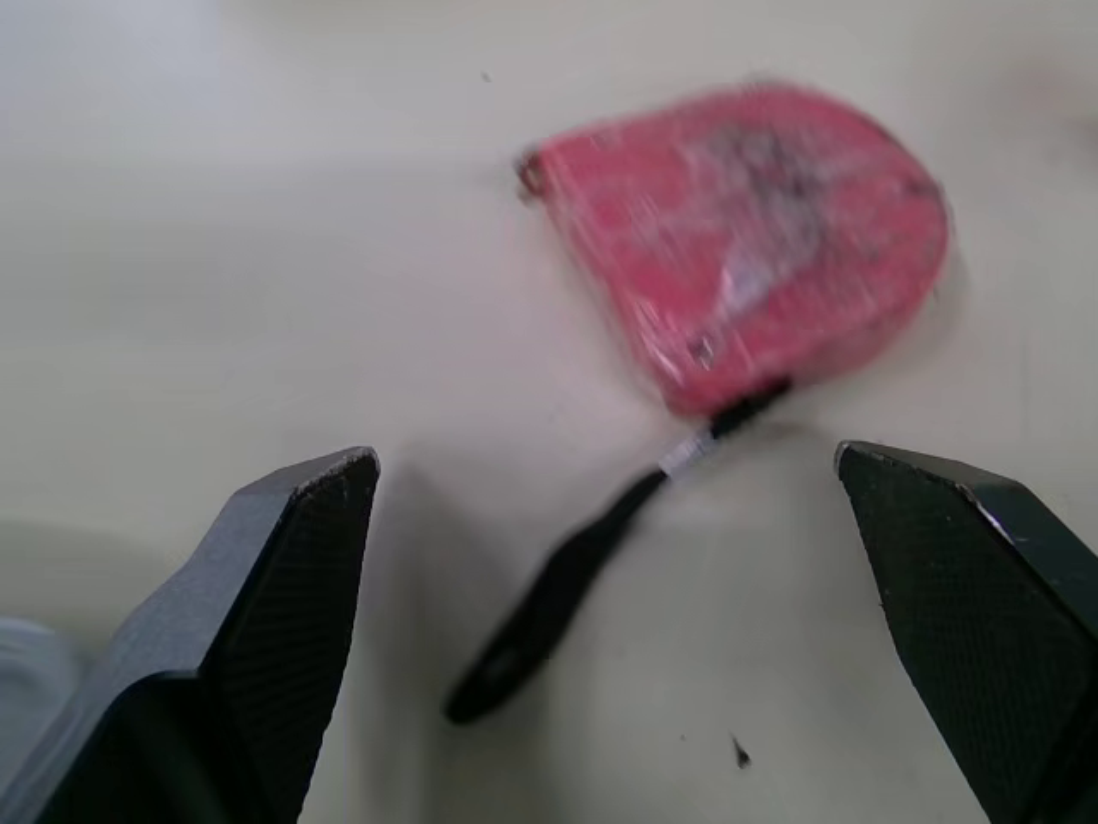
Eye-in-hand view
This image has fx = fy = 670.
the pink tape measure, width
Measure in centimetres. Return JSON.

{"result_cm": 6}

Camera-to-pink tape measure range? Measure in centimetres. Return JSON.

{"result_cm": 10}

